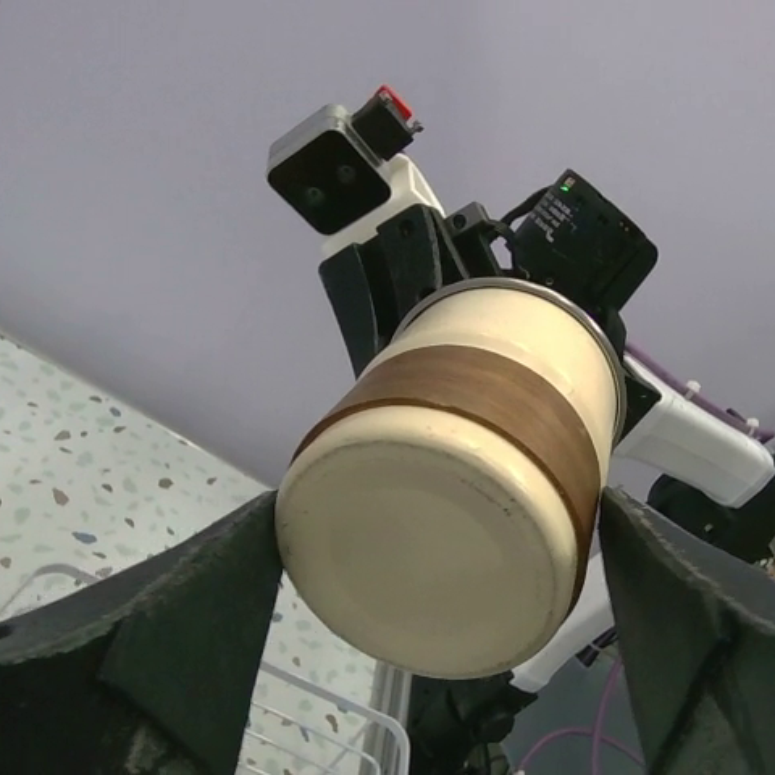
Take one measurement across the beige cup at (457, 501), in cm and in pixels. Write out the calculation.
Real size ≈ 10.2 cm
Opposite edges: (342, 636), (601, 333)
Size in the image = √((601 - 342)² + (636 - 333)²) = 399 px
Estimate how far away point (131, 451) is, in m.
0.72
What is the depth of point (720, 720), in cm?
7.8
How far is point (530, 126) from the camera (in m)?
0.68
